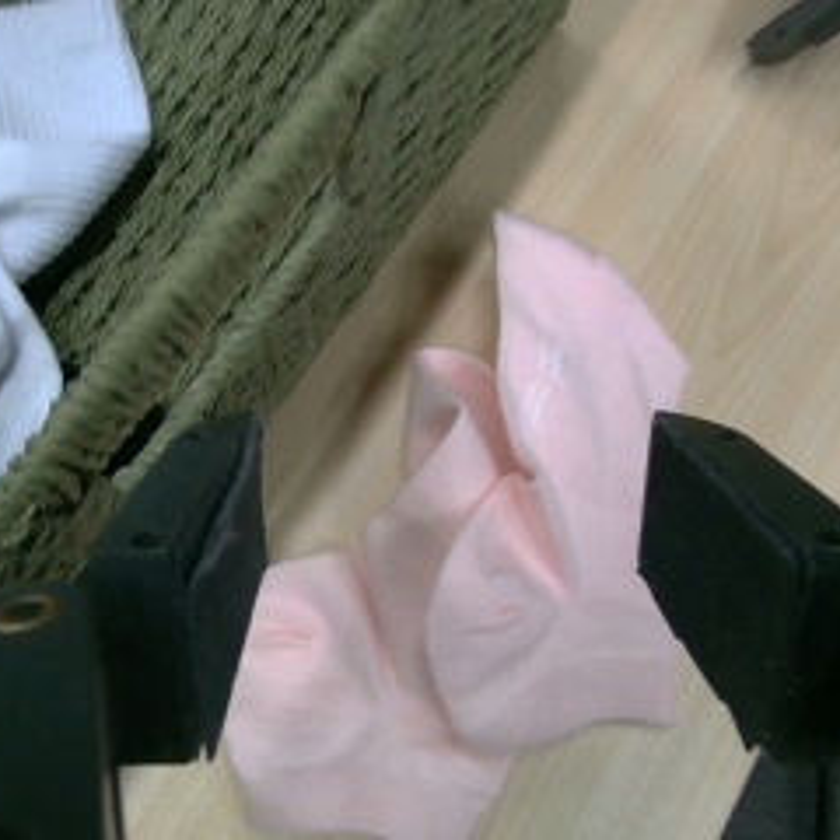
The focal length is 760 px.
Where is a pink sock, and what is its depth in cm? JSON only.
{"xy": [554, 649], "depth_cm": 21.9}
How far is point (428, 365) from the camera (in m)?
0.22
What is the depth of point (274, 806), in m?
0.21
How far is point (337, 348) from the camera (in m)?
0.25
